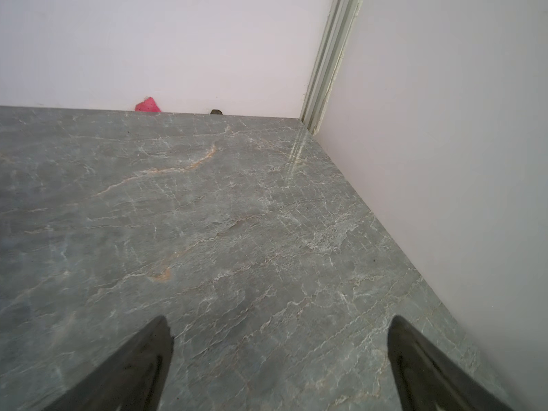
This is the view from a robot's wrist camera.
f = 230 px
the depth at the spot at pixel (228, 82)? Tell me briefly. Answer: Roughly 16.5 inches from the viewpoint.
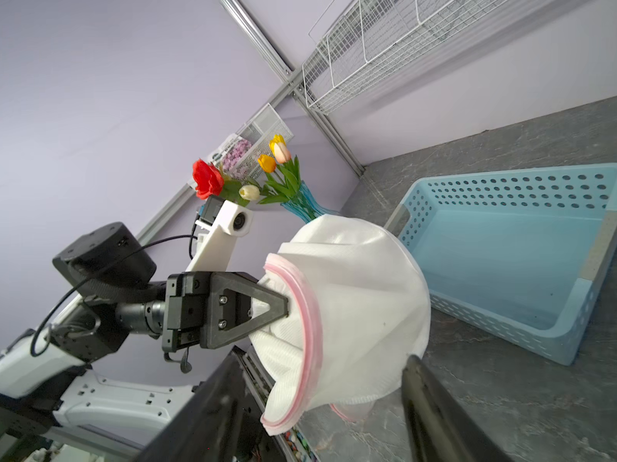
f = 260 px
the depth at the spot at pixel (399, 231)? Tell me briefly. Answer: Roughly 19.9 inches from the viewpoint.
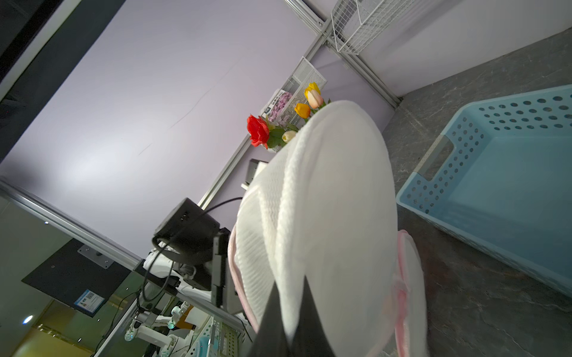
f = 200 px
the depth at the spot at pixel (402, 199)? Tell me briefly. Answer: Roughly 14.3 inches from the viewpoint.
